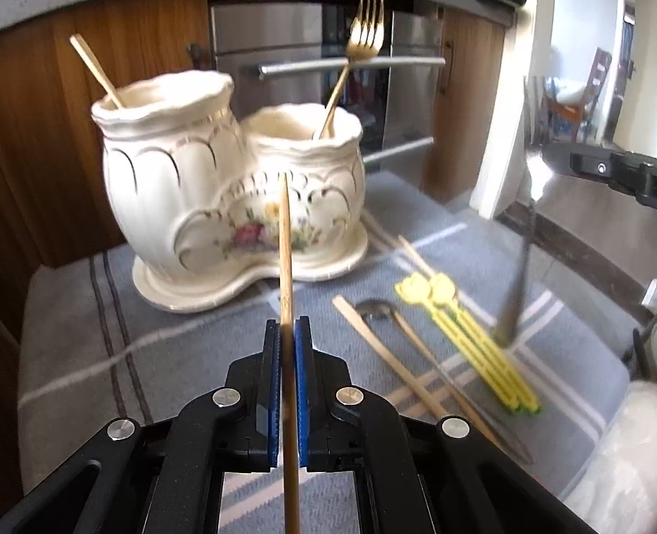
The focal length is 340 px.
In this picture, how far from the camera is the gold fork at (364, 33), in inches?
Looks like 8 inches.
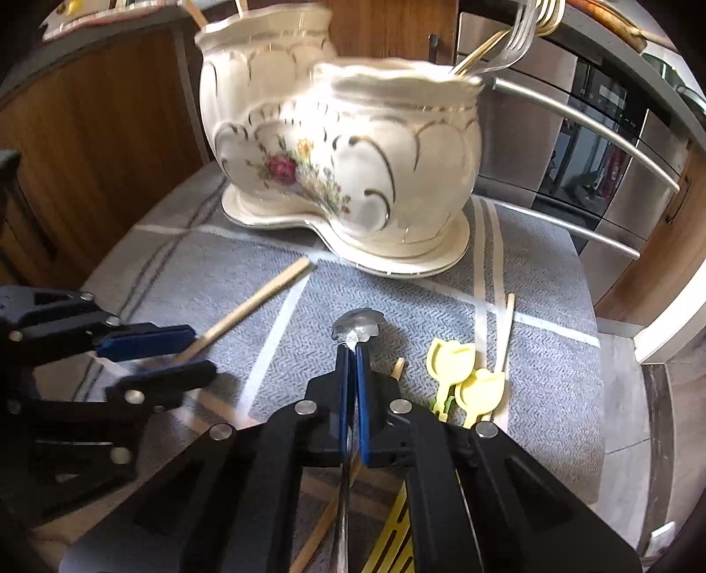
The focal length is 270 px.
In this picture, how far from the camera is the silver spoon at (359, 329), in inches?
Looks like 5 inches.
